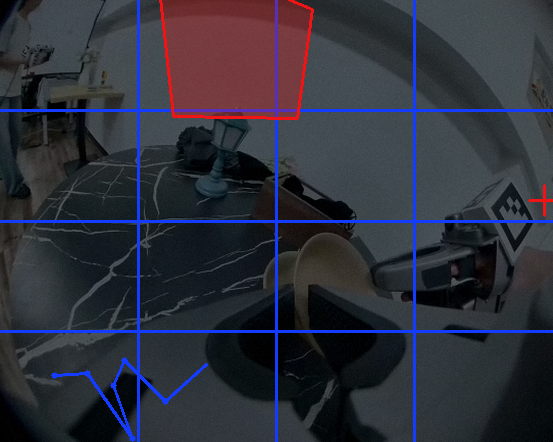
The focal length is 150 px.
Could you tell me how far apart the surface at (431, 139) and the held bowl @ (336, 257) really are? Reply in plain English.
Straight-line distance, the surface at (431, 139) to the held bowl @ (336, 257): 70.1 centimetres.
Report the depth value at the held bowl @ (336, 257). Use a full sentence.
In this image, the depth of the held bowl @ (336, 257) is roughly 16.2 centimetres.
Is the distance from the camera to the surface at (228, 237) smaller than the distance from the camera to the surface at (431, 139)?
Yep
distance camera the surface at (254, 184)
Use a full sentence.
Relative to the camera, the surface at (254, 184) sits at a depth of 46.9 centimetres.
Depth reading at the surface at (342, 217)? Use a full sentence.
The picture puts the surface at (342, 217) at a depth of 28.5 centimetres.
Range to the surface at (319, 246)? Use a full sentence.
Relative to the camera, the surface at (319, 246) sits at a depth of 15.5 centimetres.
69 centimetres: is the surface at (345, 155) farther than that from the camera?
Nope
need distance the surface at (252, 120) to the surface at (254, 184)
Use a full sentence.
The direct distance between the surface at (252, 120) and the surface at (254, 184) works out to 34.1 centimetres.
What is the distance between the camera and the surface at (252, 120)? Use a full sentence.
The surface at (252, 120) sits 58.9 centimetres from the camera.
